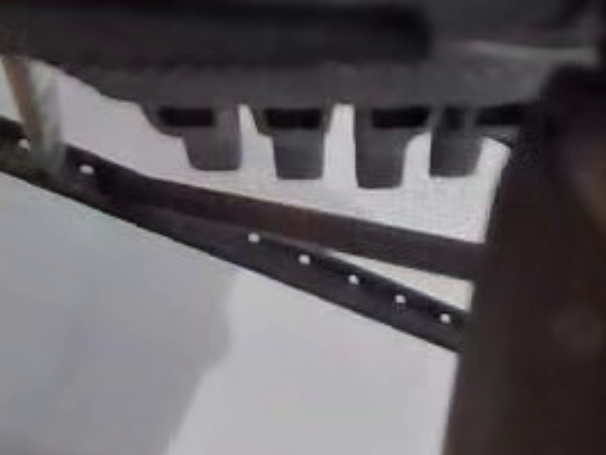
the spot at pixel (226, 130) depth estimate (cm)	10.0
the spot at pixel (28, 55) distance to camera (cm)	6.6
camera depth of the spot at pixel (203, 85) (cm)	7.3
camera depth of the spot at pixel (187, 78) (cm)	7.0
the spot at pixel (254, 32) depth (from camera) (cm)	5.9
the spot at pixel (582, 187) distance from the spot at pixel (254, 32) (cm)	3.0
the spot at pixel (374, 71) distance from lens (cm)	6.5
